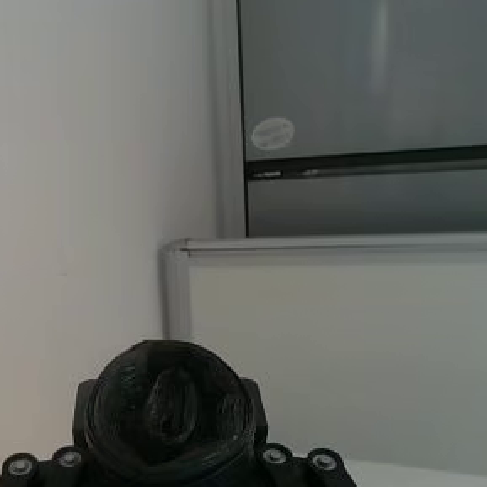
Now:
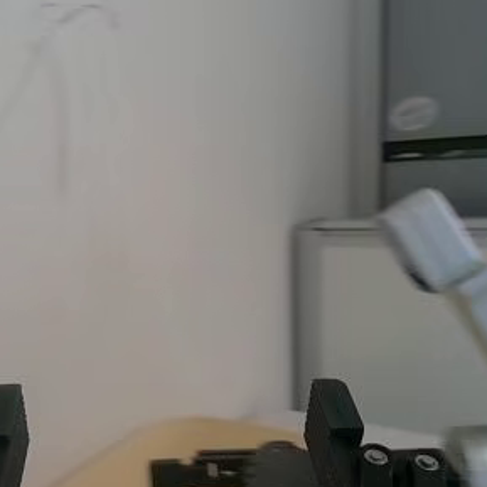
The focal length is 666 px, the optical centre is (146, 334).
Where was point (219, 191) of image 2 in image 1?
[81, 214]
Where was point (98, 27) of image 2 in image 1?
out of view
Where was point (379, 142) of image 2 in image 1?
[243, 161]
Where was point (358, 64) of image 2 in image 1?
[218, 85]
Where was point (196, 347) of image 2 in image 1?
[64, 378]
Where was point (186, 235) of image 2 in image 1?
[46, 261]
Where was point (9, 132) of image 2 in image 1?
out of view
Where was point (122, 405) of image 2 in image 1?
out of view
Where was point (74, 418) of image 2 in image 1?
out of view
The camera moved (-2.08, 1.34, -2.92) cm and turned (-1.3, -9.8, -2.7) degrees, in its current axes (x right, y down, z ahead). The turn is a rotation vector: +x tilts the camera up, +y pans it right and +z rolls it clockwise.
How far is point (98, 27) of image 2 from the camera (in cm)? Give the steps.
In image 1: out of view, so can't triangulate
Depth ≈ 48.3 cm
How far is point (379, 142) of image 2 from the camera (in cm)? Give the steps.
In image 1: (243, 161)
Lens distortion: small
With the camera's turn undone = (243, 161) rotated by (1.3, 9.8, 2.7) degrees = (373, 145)
Shift in x = 373 - 379 = -6 px, too small to triangulate
Depth ≈ 94.9 cm
